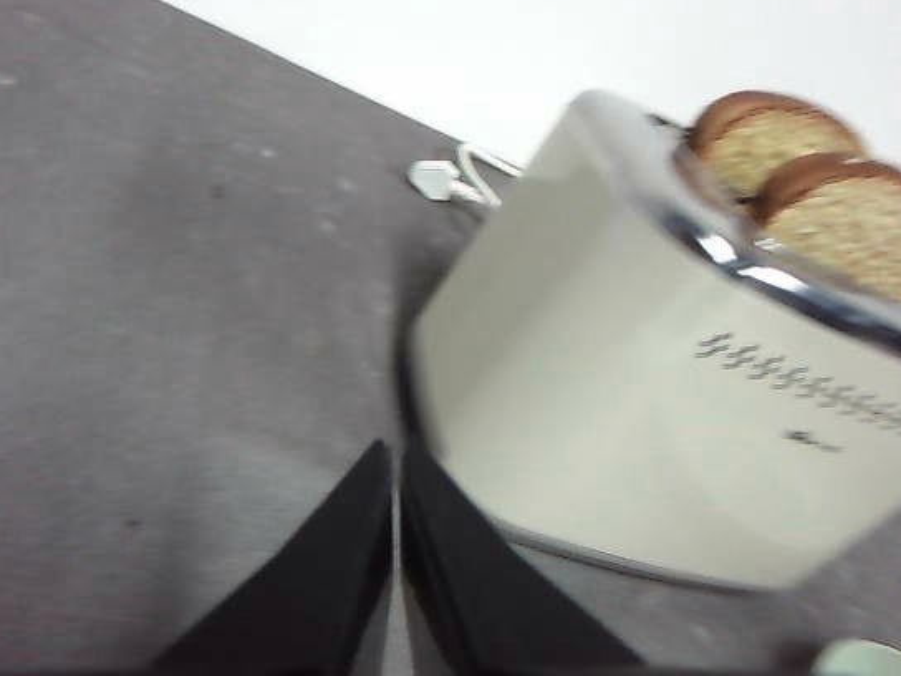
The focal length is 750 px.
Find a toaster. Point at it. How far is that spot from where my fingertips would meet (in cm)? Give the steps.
Where the fingertips would meet: at (402, 459), depth ≈ 12.3 cm
Toaster: at (633, 395), depth ≈ 30.2 cm
Forward = object depth - fingertip depth = 30.2 - 12.3 = 17.9 cm
Right of the fingertips ≈ 9.4 cm
Down from the fingertips ≈ 1.7 cm
Total distance = √(forward² + right² + down²) = √(17.9² + 9.4² + 1.7²) = 20.3 cm
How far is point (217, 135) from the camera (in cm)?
55.2
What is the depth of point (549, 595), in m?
0.08
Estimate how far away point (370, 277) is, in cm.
50.1
